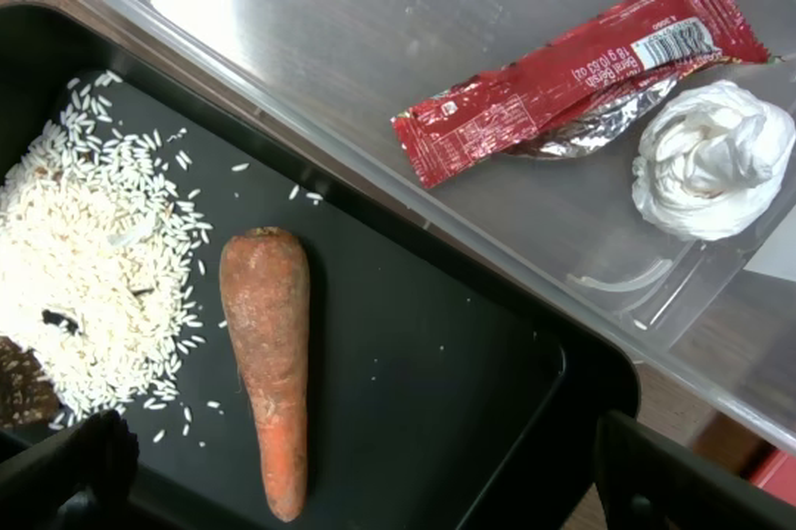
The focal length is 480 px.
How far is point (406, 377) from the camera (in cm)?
21.5
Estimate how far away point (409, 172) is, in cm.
20.0
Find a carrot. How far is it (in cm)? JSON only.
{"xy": [263, 273], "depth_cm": 17.3}
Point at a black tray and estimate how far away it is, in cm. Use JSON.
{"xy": [466, 387], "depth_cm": 21.6}
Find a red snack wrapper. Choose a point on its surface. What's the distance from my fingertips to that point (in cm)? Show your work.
Where the fingertips would meet: pixel (358, 436), depth ≈ 9.5 cm
Red snack wrapper: pixel (655, 39), depth ≈ 17.1 cm
Ahead = object depth - fingertip depth = 17.1 - 9.5 = 7.6 cm
Right of the fingertips ≈ 10.6 cm
Down from the fingertips ≈ -11.6 cm
Total distance = sqrt(ahead^2 + right^2 + down^2) = sqrt(7.6^2 + 10.6^2 + (-11.6)^2) = 17.5 cm
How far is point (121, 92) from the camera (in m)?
0.196
